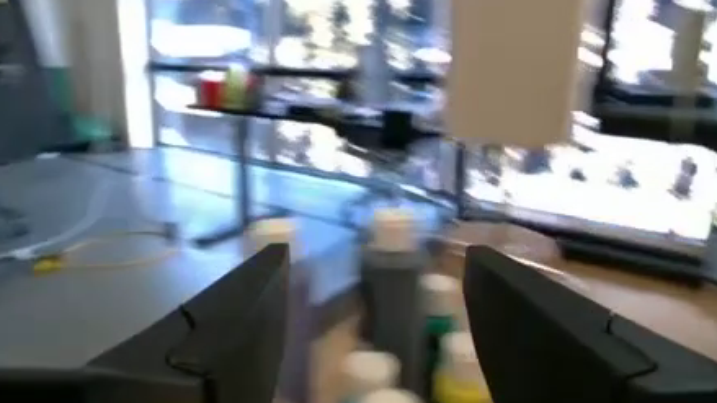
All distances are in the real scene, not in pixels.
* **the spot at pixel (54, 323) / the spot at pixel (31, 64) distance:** 2.86 m
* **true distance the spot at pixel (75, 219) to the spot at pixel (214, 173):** 1.19 m
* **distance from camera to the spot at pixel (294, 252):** 0.32 m
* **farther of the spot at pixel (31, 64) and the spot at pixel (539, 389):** the spot at pixel (31, 64)
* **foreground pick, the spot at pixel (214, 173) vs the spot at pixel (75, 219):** the spot at pixel (75, 219)
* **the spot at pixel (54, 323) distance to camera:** 2.03 m
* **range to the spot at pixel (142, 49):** 4.51 m
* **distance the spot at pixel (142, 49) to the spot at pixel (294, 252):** 4.79 m
